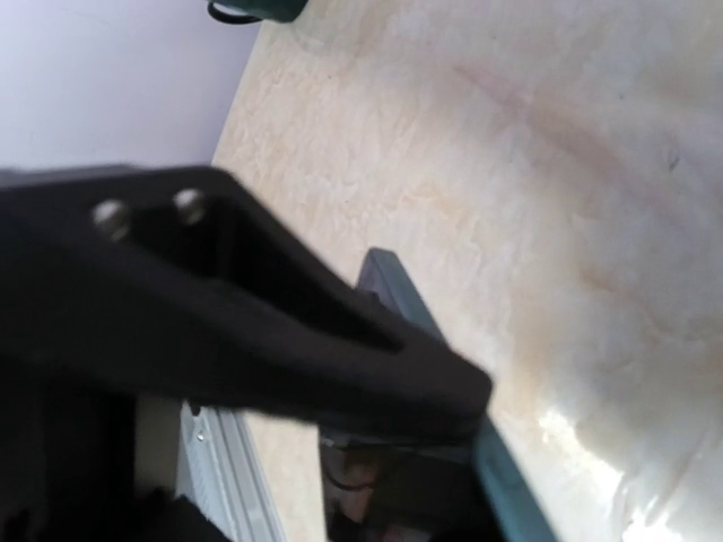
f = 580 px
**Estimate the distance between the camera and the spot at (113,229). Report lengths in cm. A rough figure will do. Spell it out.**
eight centimetres

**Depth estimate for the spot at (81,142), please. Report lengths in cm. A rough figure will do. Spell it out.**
sixty-five centimetres

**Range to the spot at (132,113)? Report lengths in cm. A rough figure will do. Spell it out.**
sixty-six centimetres

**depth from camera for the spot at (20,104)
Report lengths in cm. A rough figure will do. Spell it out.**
sixty centimetres

